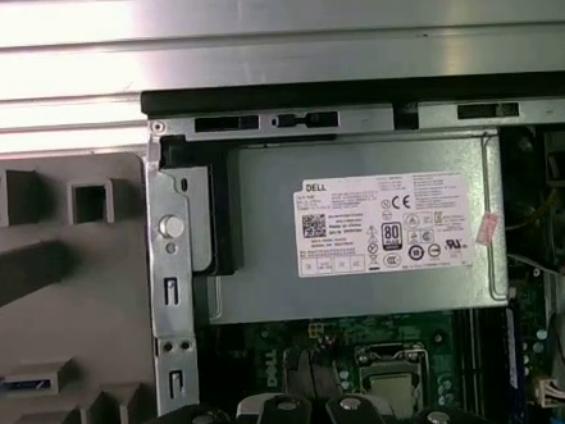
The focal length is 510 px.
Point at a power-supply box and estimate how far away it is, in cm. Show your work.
Pixel: (368, 229)
Edge pixels: (234, 232), (495, 217)
Span in the image = sqrt((495 - 234)^2 + (232 - 217)^2) = 261 px
Actual span ≈ 11.6 cm
Distance = focal length * actual span / span in the image = 510 * 11.6 / 261 = 22.7 cm
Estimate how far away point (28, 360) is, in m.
0.37
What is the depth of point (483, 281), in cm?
22.4
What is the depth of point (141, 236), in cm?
37.2
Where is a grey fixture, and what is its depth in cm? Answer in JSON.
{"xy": [37, 267], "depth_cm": 33.4}
